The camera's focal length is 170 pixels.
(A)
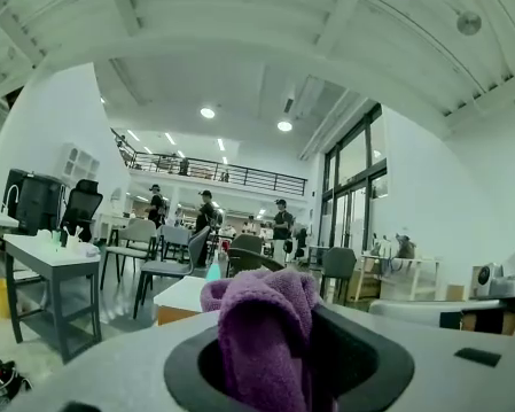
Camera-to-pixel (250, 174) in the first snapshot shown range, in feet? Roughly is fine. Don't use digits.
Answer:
Twenty-two feet.
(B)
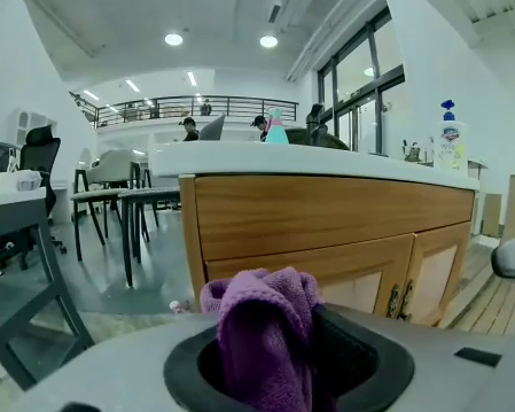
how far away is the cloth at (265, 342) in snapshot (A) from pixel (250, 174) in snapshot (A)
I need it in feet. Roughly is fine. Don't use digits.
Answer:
Twenty-two feet.
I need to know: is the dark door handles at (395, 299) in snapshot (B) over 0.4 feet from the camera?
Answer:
Yes.
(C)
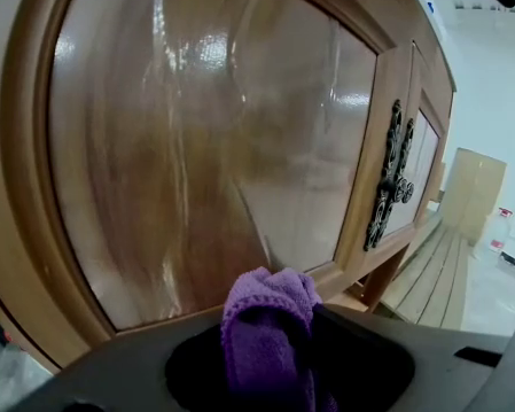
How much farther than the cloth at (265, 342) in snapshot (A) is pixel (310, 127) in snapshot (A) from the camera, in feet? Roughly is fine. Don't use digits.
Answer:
Eighteen feet.
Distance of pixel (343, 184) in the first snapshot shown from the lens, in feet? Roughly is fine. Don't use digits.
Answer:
Fifteen feet.
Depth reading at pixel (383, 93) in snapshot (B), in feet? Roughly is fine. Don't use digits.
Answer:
Nine feet.
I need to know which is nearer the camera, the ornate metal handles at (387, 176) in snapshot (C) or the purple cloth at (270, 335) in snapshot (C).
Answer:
The purple cloth.
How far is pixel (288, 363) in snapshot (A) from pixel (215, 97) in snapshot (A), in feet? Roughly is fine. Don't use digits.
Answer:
Twenty feet.
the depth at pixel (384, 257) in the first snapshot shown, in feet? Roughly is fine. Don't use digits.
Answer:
Five feet.
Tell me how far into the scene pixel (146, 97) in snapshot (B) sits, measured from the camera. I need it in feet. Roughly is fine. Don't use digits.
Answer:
Sixteen feet.
